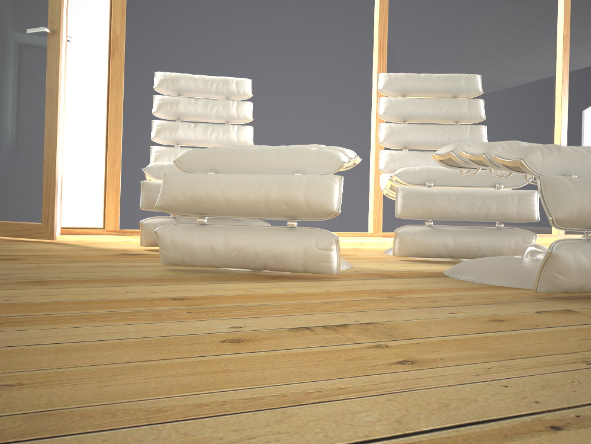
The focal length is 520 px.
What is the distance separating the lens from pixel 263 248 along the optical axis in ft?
4.93

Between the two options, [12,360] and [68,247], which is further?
[68,247]

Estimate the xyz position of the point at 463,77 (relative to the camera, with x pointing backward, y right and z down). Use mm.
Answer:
(-2836, 914, -787)

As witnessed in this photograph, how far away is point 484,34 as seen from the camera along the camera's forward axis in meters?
4.29

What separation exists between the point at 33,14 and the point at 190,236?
174 centimetres

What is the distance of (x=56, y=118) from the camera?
247 cm

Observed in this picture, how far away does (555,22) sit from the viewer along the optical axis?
4.58 meters

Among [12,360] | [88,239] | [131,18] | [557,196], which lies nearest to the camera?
[12,360]

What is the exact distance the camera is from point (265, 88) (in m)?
3.59

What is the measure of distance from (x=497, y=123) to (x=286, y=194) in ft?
11.3

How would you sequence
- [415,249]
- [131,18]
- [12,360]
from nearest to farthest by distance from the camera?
[12,360] → [415,249] → [131,18]

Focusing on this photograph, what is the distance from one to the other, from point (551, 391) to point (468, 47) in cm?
411

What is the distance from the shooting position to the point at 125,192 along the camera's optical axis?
3261 millimetres

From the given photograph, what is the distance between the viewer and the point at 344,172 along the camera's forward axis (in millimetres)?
3841

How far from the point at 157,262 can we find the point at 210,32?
212 cm

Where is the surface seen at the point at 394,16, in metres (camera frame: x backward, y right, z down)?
(-3.95, 0.76, -1.57)

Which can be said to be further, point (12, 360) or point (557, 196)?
point (557, 196)

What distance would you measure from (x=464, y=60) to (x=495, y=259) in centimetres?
302

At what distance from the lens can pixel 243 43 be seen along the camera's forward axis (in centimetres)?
351

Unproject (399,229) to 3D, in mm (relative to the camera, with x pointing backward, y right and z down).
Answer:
(-2131, 421, 28)

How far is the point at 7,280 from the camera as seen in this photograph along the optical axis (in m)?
1.32

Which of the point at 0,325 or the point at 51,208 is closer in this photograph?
the point at 0,325

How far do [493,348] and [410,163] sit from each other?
196cm
